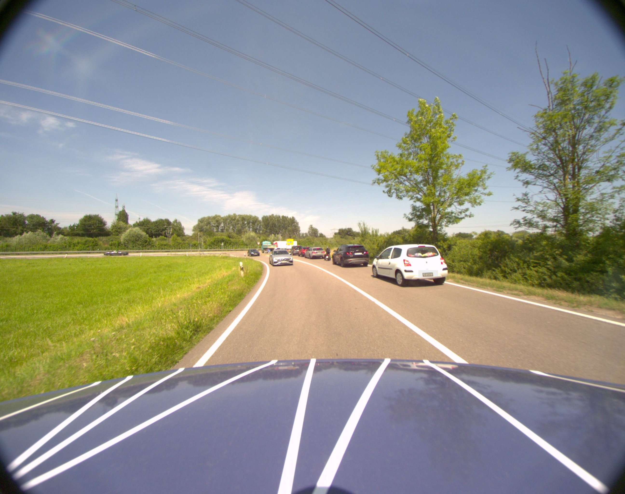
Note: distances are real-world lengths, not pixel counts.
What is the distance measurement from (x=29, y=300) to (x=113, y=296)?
3.41 metres

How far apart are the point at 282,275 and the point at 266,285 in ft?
11.5

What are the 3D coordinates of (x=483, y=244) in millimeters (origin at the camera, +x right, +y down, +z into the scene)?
(8727, -261, 11315)

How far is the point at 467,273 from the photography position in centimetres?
1009

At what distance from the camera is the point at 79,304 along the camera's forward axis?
32.6 ft

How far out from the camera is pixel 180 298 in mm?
9447

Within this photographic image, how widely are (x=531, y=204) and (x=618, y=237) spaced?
2.50 metres

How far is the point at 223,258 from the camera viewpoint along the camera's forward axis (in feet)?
128

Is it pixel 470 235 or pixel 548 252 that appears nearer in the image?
pixel 548 252

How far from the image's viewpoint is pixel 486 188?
13.3 meters

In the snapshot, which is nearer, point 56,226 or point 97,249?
point 97,249

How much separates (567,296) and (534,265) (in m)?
1.52

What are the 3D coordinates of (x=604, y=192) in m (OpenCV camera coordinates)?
(8.89, -1.74, 6.72)

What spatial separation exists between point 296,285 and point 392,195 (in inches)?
431

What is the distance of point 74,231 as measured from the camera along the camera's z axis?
3107 inches

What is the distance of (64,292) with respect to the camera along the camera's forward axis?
1219 centimetres

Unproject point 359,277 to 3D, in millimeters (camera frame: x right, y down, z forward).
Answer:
(2327, 1442, 11203)

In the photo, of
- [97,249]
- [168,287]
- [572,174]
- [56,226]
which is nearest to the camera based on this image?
[572,174]

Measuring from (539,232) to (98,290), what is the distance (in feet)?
69.7

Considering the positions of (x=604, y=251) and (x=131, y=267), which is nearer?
(x=604, y=251)

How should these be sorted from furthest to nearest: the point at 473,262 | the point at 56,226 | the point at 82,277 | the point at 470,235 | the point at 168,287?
1. the point at 56,226
2. the point at 82,277
3. the point at 168,287
4. the point at 470,235
5. the point at 473,262

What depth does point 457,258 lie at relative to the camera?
11.3 meters

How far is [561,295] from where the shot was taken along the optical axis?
6.49 m
